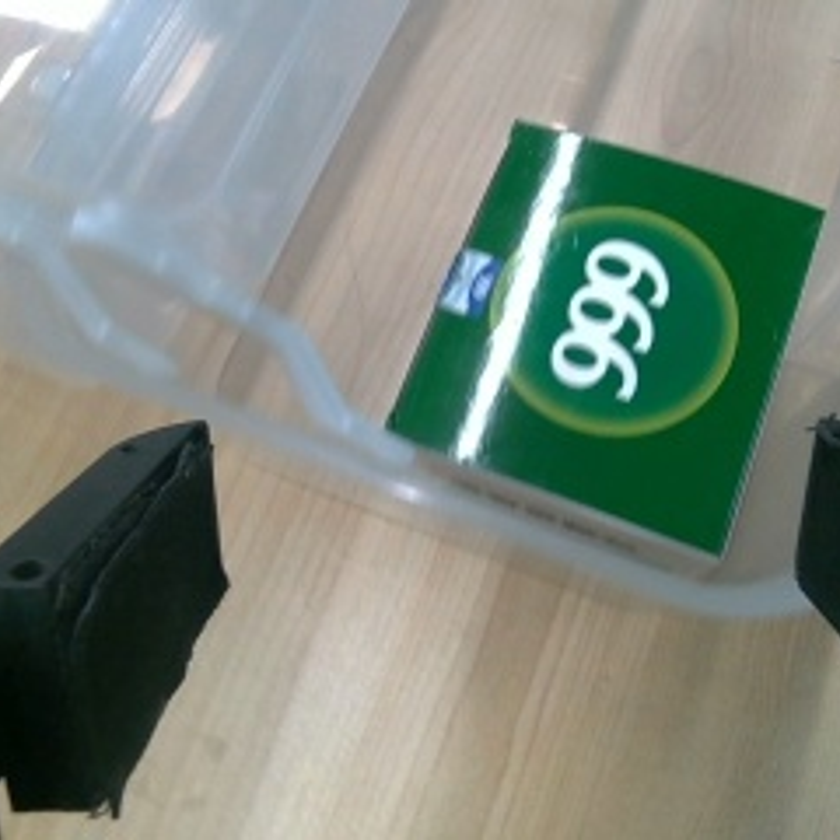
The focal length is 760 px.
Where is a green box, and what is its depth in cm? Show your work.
Location: (593, 376)
Opposite edges: (445, 286), (767, 394)
Size in pixels = √((767 − 445)² + (394 − 286)²) = 340 px
Real size ≈ 7.3 cm
Depth = focal length × real size / size in pixels = 760 × 7.3 / 340 = 16.3 cm
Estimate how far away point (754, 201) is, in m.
0.173
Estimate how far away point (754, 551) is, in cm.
22.6
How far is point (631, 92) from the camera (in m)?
0.279
